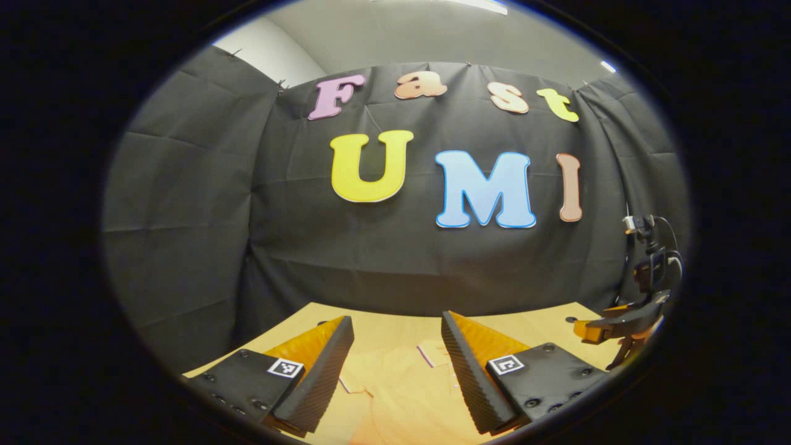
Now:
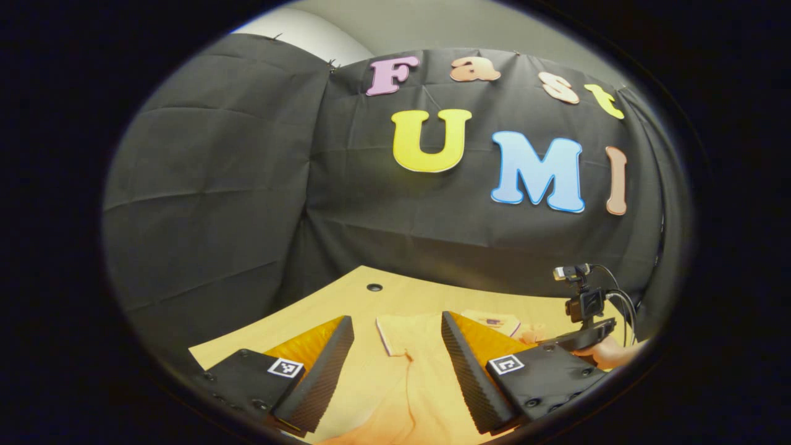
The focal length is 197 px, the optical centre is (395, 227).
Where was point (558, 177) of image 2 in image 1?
[506, 194]
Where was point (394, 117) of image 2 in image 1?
[333, 143]
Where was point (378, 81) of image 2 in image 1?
[321, 103]
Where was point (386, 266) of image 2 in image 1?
[336, 301]
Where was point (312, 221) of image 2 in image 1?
[257, 258]
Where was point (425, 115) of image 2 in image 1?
[365, 139]
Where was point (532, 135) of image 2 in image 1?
[477, 152]
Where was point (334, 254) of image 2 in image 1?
[283, 292]
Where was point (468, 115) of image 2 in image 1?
[410, 136]
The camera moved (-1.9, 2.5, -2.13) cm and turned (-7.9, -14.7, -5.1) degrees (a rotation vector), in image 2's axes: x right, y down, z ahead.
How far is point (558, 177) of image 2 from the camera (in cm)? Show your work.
In image 1: (506, 194)
Lens distortion: too large to triangulate
Depth by eye: about 37.8 cm
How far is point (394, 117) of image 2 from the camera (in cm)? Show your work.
In image 1: (333, 143)
Lens distortion: too large to triangulate
Depth by eye: about 53.9 cm
